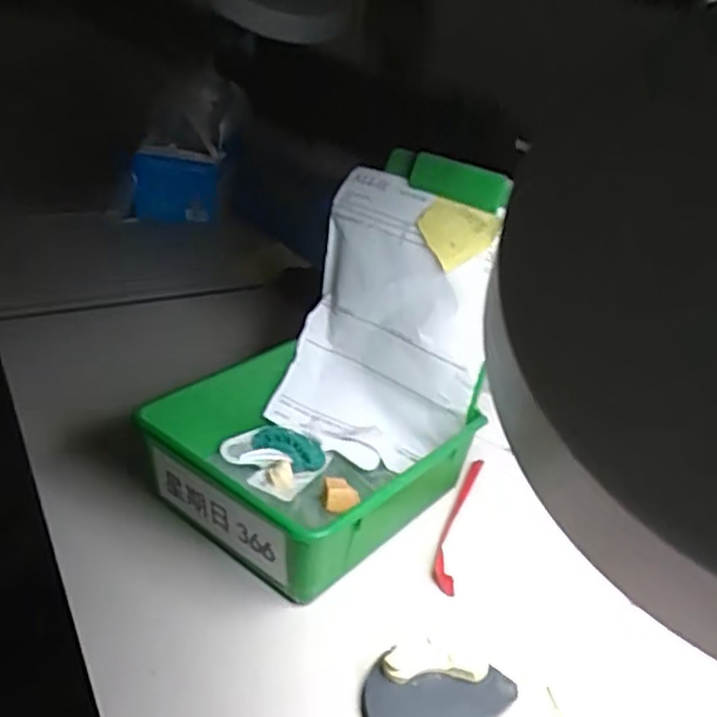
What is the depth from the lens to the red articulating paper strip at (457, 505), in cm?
46.7
